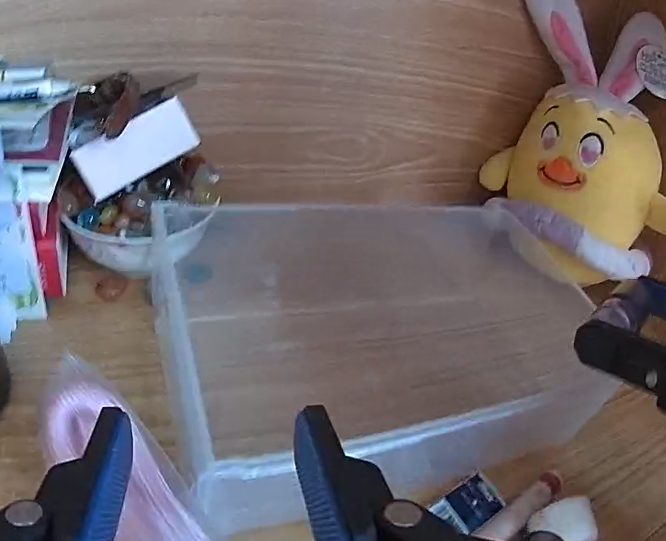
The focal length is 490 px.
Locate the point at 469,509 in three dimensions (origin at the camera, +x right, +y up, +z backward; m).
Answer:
(0.078, -0.122, -0.232)

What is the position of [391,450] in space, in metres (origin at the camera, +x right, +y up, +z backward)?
(0.024, -0.066, -0.176)

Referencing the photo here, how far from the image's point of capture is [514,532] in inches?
8.63

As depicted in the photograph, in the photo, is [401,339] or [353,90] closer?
[401,339]

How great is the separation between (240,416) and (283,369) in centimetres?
4.4

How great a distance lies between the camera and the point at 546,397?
212 mm

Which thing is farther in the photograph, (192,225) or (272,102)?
(272,102)

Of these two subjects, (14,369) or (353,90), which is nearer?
(14,369)

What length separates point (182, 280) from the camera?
295mm

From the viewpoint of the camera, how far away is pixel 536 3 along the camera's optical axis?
37.5 centimetres

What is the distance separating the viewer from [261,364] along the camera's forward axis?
0.286 meters

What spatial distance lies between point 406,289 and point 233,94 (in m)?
0.194

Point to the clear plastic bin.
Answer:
(183, 341)

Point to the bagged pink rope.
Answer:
[151, 525]

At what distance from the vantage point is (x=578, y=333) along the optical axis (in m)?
0.183

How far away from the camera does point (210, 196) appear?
1.024 ft

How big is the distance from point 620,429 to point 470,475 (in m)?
0.157

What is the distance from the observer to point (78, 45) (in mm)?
275

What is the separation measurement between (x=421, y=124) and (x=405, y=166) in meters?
0.043
